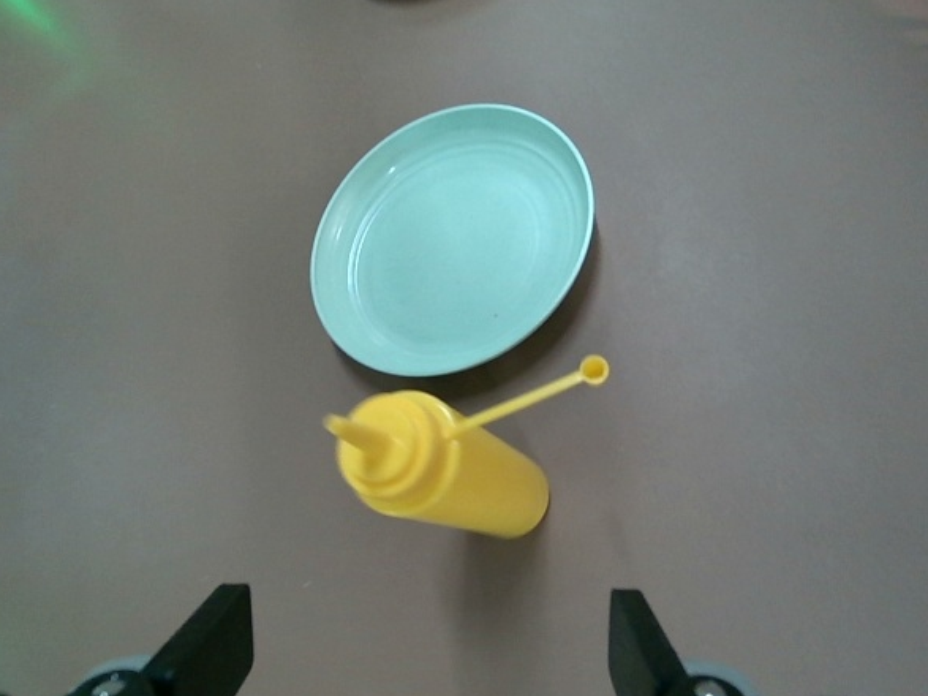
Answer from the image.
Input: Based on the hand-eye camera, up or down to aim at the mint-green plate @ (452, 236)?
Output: In the wrist camera frame, the gripper points at the mint-green plate @ (452, 236) by going up.
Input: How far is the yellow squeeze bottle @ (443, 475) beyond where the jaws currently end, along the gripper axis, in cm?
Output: Ignoring sideways offset, the yellow squeeze bottle @ (443, 475) is ahead of the fingertips along the gripper's pointing direction by 5.8cm.
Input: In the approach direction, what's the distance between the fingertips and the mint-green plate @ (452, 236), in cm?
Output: To be level with the mint-green plate @ (452, 236), the gripper must still advance 26.8cm.
